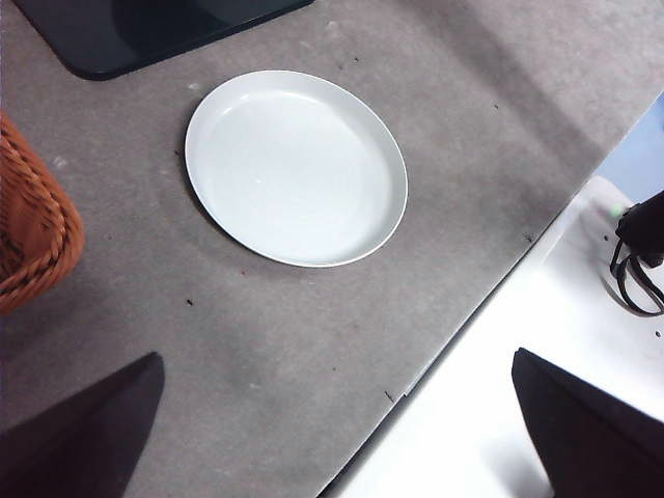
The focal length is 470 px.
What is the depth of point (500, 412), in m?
0.38
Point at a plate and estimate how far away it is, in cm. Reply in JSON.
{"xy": [296, 168], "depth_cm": 39.9}
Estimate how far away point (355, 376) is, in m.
0.35
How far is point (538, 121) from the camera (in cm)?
54.4
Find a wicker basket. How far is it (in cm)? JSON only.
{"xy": [39, 220], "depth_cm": 26.4}
